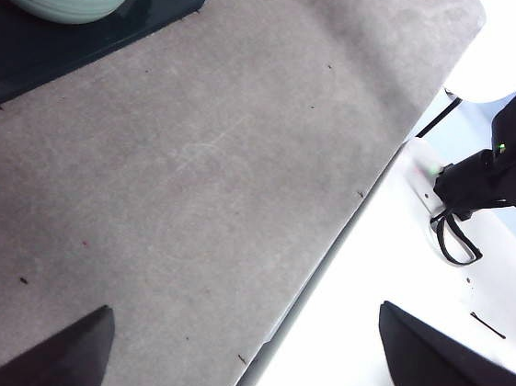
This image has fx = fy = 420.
Right now, the bowl near column 60, row 7 is twenty-seven centimetres from the gripper tips.
